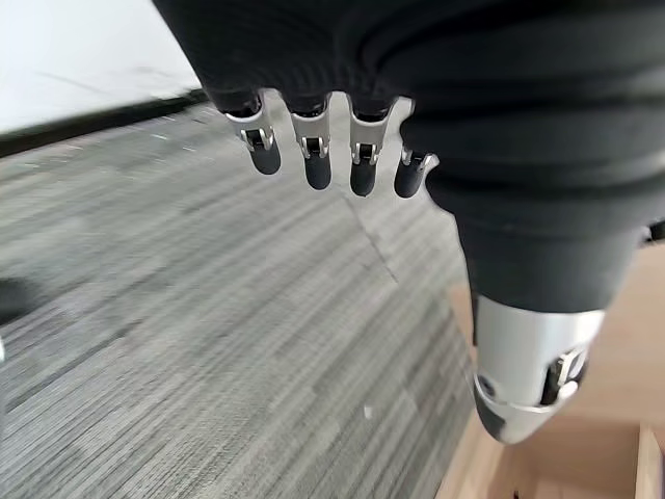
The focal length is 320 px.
- Given 100 cm, is the surface at (x=116, y=184) nearer the camera than that?
A: No
B: Yes
- B
- Quick one: depth of the surface at (x=243, y=419)?
A: 114 cm
B: 36 cm
C: 64 cm
- C
- Tell me how far it is between the surface at (x=42, y=269) and the surface at (x=293, y=36).
A: 120 cm
B: 64 cm
- B
- depth of the surface at (x=287, y=325)
A: 111 cm
B: 74 cm
- B
- The surface at (x=42, y=269) — depth?
A: 90 cm
B: 51 cm
- B
